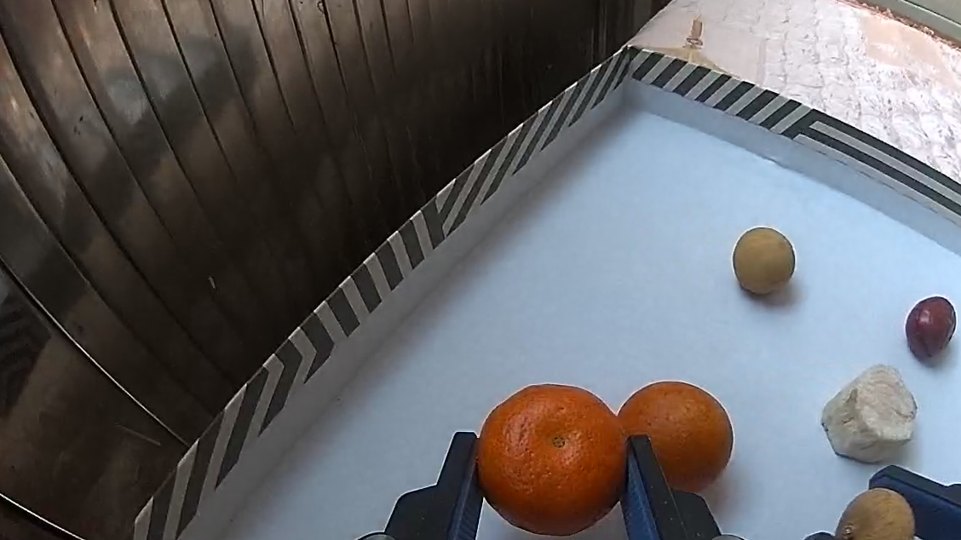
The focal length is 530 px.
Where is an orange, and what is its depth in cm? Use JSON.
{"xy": [553, 448], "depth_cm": 10.4}
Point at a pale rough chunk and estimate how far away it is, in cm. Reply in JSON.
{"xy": [870, 417], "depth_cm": 14.0}
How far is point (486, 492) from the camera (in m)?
0.109
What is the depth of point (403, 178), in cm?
34.9
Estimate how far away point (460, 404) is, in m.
0.166
